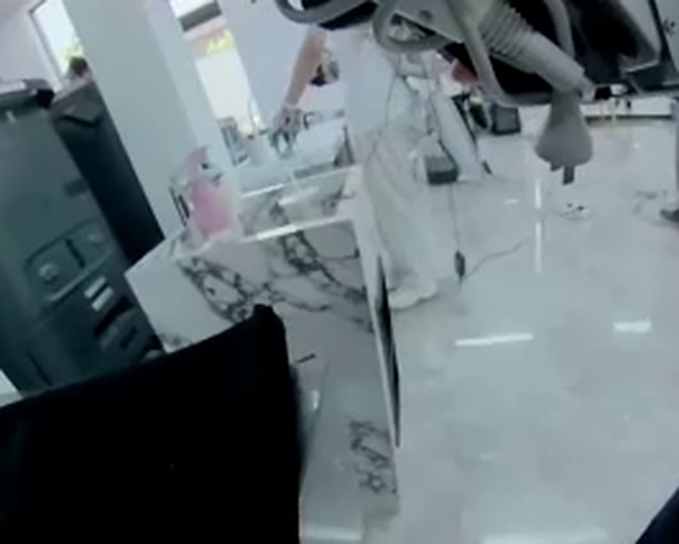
the spot at pixel (x=182, y=274) z distance from camera (cm): 68.4
the spot at pixel (x=299, y=236) z distance from camera (cm): 64.3
the dark bin at pixel (x=16, y=226) z distance from camera (cm): 74.5
the spot at pixel (x=583, y=371) z distance from camera (cm): 132.6
the spot at pixel (x=215, y=154) z distance from camera (cm): 120.7
the spot at pixel (x=402, y=243) z distance from camera (cm): 194.5
distance to the spot at pixel (x=458, y=218) minus distance to the spot at pixel (x=29, y=113) (cm): 188.7
